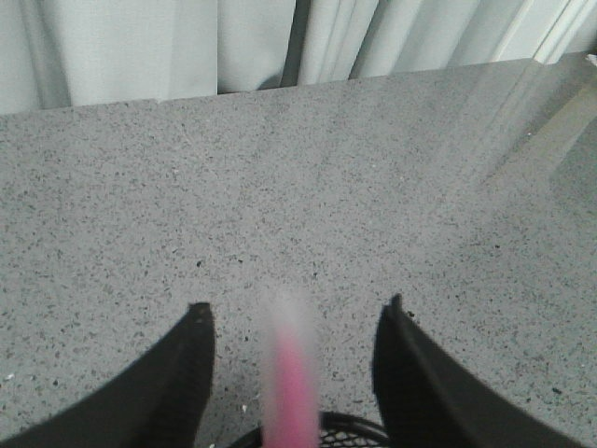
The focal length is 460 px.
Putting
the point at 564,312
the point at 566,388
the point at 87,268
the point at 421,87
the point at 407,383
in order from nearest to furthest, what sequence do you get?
the point at 407,383 → the point at 87,268 → the point at 566,388 → the point at 564,312 → the point at 421,87

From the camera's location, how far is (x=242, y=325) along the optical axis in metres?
0.267

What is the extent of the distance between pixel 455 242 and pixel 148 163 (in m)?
0.247

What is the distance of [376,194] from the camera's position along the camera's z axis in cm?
39.0

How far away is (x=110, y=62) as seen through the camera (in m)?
0.364

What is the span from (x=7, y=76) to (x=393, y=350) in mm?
343

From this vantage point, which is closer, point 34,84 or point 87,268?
point 87,268

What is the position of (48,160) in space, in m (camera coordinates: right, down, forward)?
(-0.172, -0.031, 0.319)

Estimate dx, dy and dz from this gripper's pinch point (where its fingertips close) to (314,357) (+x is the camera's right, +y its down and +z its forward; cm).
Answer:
(0.9, 5.4, 14.8)

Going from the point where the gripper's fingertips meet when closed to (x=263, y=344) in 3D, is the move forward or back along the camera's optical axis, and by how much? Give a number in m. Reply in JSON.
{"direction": "forward", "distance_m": 0.145}

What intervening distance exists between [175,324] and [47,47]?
1.088 ft

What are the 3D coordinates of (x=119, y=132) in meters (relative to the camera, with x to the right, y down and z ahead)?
(-0.139, -0.057, 0.360)

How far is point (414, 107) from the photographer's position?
1.729 ft

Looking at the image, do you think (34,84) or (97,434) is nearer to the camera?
(97,434)

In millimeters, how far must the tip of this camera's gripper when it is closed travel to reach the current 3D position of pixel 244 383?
143

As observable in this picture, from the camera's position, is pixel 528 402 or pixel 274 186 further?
pixel 274 186

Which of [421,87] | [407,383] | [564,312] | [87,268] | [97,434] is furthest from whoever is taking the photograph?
[421,87]

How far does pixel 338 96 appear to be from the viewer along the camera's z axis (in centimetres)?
49.6

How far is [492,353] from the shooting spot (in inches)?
11.86

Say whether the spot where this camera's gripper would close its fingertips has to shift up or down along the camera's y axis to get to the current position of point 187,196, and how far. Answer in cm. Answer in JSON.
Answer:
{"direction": "up", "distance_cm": 3.9}

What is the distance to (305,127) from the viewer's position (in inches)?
17.14

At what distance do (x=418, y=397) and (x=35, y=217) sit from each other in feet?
0.875

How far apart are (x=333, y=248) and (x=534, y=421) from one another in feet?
0.857

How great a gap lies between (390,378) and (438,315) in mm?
218

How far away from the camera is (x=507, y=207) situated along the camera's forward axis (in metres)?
0.428

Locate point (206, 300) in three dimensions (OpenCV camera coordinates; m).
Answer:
(-0.055, 0.056, 0.272)

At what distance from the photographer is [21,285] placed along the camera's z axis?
24.9 cm
